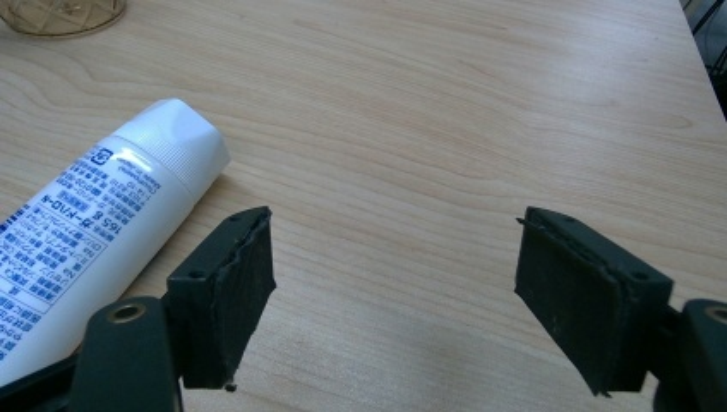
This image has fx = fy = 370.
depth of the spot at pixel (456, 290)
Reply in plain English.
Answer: Looks like 14.3cm.
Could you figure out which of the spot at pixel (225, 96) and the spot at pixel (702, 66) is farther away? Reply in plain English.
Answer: Probably the spot at pixel (702, 66).
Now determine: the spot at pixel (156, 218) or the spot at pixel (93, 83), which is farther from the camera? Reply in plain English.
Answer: The spot at pixel (93, 83) lies farther out.
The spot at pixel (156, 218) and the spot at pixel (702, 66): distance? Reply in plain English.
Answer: roughly 34.3cm
